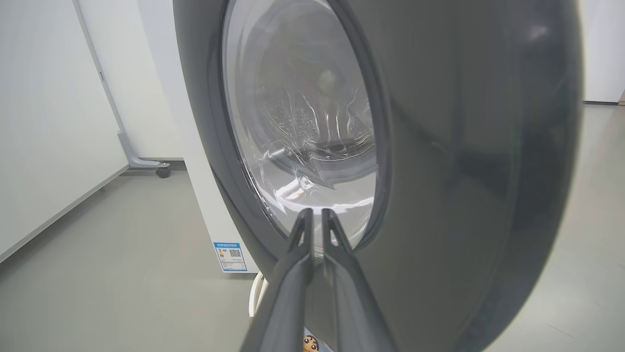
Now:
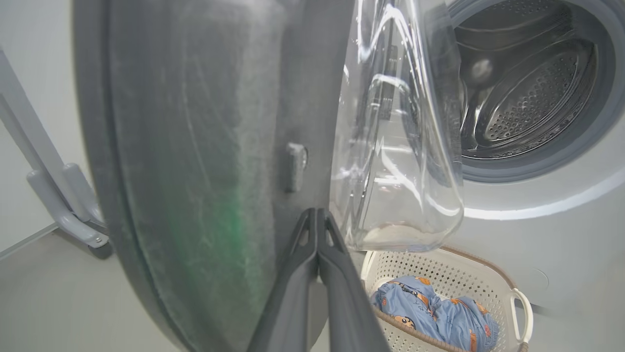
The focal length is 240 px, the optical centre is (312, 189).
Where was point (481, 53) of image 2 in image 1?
[322, 62]
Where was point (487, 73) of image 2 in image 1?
[332, 79]
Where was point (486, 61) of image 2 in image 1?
[328, 69]
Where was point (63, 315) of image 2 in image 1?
out of view
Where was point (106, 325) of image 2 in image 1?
out of view
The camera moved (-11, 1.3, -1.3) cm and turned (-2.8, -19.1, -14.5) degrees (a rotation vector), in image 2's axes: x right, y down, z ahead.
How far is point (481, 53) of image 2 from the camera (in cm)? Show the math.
Match in image 1: (322, 62)
Lens distortion: too large to triangulate
Estimated depth ≈ 59.1 cm
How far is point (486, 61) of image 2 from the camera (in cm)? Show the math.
Match in image 1: (328, 69)
Lens distortion: too large to triangulate
Estimated depth ≈ 59.8 cm
